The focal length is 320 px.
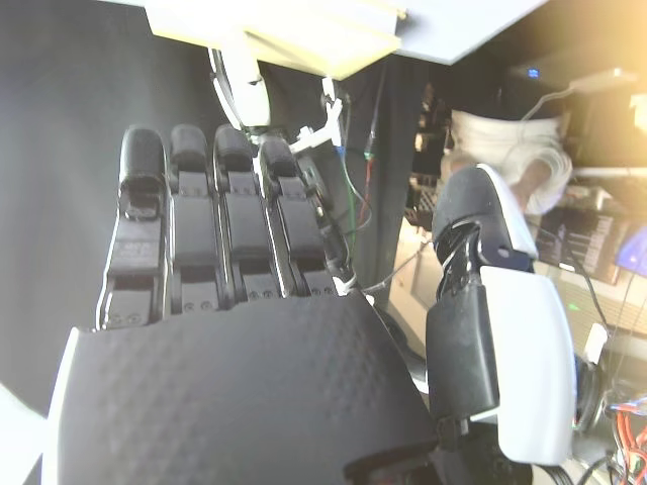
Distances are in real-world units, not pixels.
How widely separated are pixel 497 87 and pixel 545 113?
0.729ft

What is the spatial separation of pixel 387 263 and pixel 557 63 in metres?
0.66

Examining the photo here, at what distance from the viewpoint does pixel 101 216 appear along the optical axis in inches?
21.77

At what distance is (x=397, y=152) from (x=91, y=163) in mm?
747

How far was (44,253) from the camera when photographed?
1.696ft

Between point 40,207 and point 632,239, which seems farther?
point 632,239

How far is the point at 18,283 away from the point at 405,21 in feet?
2.22

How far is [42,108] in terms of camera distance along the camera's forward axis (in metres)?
0.48

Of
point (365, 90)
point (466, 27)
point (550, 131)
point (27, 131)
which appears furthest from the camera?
point (550, 131)

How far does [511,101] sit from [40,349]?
1443 mm

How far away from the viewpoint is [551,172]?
117.7 cm

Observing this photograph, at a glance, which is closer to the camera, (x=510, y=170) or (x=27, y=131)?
(x=27, y=131)

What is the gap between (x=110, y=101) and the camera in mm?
536

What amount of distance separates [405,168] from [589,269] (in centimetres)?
148.3

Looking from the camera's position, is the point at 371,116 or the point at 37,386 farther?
the point at 371,116

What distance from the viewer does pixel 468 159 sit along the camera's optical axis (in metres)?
1.33

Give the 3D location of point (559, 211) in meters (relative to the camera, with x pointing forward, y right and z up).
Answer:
(1.996, 1.482, 0.316)

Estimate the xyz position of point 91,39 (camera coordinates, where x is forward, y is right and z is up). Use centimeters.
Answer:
(50.2, -38.6, 36.5)

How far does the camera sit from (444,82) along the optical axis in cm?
114.1

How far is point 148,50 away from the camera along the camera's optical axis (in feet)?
1.80

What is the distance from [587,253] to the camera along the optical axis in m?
1.76

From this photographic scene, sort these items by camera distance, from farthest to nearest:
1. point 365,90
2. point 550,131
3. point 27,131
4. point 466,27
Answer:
point 550,131
point 365,90
point 27,131
point 466,27

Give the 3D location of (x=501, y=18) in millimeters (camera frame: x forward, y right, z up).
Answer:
(319, 183, 252)
